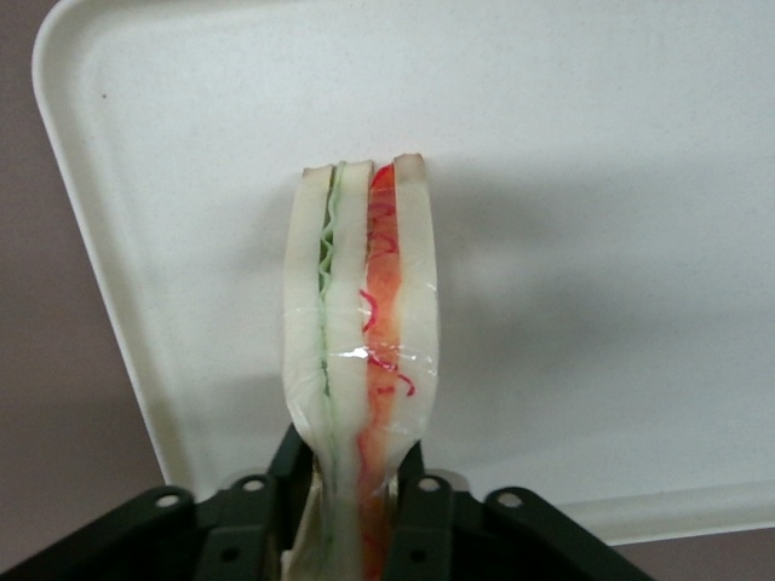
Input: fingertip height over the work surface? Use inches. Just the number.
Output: 2.1
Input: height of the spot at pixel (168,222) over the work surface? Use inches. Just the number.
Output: 0.0
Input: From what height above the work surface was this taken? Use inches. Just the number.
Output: 7.6
